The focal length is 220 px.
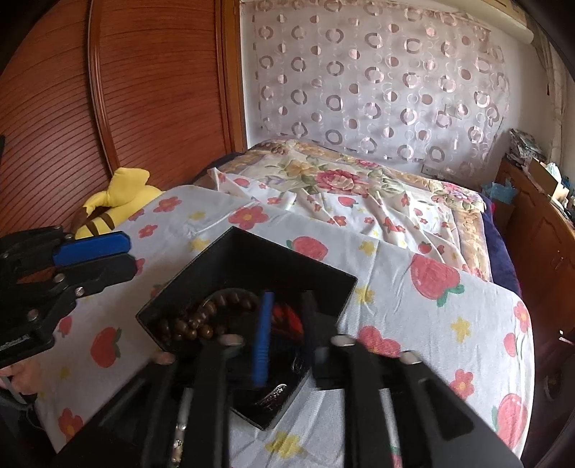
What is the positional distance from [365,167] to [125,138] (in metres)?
1.16

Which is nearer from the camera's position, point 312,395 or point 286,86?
point 312,395

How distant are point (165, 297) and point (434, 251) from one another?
0.73 meters

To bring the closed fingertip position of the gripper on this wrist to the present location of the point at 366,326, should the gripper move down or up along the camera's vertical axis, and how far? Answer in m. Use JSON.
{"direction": "down", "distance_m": 0.043}

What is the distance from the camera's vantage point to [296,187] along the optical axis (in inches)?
36.02

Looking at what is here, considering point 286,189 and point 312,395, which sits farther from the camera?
point 286,189

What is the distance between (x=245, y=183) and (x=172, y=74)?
0.63m

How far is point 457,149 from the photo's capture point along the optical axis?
4.313 feet

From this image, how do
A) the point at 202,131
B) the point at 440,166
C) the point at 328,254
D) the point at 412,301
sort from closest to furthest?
the point at 412,301 → the point at 328,254 → the point at 202,131 → the point at 440,166

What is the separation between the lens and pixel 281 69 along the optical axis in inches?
60.30

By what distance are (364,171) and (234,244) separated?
1.04 m

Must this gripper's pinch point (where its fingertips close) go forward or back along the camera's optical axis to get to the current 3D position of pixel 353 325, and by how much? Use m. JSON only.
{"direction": "forward", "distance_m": 0.064}

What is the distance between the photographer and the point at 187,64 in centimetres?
69.1

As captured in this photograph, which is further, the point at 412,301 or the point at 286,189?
the point at 286,189

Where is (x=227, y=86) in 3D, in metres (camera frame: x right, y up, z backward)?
(-0.323, 0.855, -0.965)

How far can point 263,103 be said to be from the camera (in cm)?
182.6

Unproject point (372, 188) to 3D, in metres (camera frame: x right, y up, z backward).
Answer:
(0.385, 0.242, -0.922)

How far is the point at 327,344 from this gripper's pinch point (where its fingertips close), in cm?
5.2

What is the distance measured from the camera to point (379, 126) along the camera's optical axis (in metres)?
1.56

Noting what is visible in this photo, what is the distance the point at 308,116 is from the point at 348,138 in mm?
404

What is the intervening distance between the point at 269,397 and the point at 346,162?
1.22 metres

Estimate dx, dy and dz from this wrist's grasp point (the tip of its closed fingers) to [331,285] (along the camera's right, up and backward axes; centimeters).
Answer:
(3.5, 0.3, -4.3)

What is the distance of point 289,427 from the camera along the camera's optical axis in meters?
0.13

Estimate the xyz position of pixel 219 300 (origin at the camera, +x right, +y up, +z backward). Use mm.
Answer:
(-65, -56, -203)

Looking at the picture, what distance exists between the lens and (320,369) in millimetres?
72

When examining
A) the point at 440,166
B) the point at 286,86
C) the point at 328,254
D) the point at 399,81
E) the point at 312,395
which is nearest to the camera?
the point at 312,395

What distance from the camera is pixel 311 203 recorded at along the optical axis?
2.611ft
